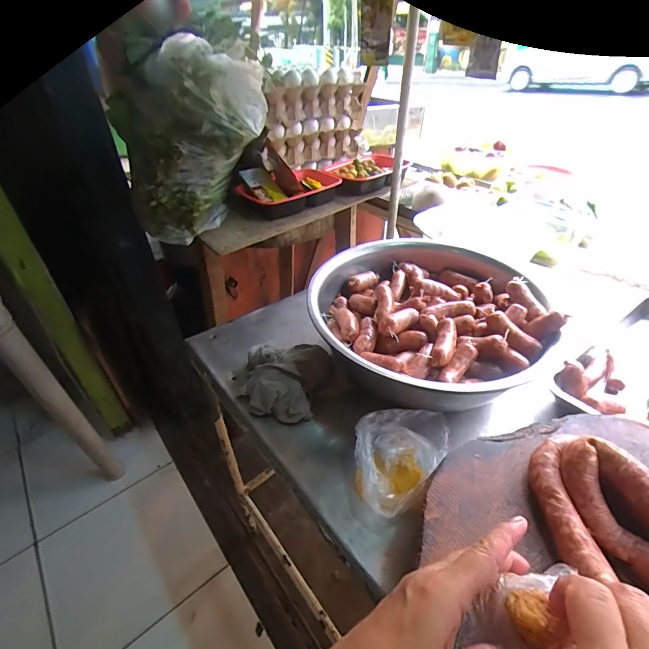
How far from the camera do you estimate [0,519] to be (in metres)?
1.081

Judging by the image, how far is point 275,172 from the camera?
0.813 meters

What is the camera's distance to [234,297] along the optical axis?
4.068ft

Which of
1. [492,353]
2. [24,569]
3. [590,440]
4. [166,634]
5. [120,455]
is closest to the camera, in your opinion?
[590,440]

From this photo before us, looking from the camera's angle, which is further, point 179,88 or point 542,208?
point 542,208

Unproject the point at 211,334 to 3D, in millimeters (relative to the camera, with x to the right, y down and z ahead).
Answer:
(-208, 19, 679)

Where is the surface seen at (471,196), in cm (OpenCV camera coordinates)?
(41.1, -35.7, 103.1)

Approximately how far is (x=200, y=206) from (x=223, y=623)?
942 millimetres

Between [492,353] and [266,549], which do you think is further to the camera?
[266,549]

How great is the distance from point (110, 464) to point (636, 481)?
121.8 centimetres

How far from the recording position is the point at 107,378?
3.761ft

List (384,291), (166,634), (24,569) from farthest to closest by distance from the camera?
1. (24,569)
2. (166,634)
3. (384,291)

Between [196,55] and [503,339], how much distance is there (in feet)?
1.815

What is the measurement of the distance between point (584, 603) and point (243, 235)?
66.0cm

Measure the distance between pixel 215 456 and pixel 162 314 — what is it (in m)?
0.494

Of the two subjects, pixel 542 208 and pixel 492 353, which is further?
pixel 542 208

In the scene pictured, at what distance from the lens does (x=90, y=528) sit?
1055 millimetres

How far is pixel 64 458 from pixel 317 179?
3.938ft

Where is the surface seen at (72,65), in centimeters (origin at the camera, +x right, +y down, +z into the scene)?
(-48.1, -49.4, 70.6)

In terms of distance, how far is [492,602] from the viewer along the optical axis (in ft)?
0.814

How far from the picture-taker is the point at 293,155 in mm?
865

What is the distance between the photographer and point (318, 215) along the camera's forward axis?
0.780m

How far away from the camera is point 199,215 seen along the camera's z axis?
666 millimetres
